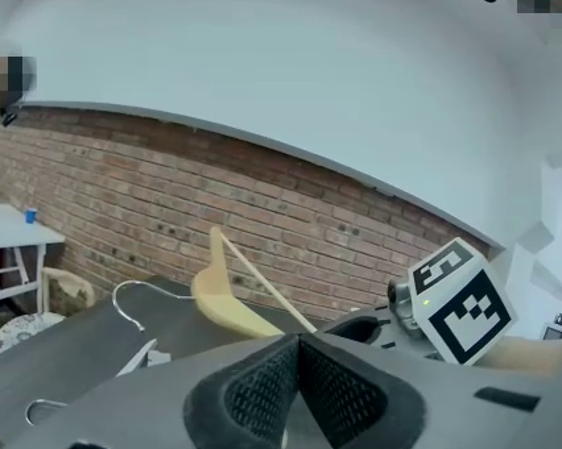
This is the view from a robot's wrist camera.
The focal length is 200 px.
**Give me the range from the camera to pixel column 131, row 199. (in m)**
Pixel column 131, row 199 sits about 0.812 m away.

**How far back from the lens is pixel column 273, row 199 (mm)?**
859 mm, roughly.

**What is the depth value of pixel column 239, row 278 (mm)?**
Estimated at 843 mm.

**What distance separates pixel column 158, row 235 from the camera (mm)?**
That's 820 mm.

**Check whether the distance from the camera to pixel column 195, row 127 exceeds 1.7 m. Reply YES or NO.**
NO

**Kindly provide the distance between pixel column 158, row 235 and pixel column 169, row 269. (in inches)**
Estimated: 6.2 in.

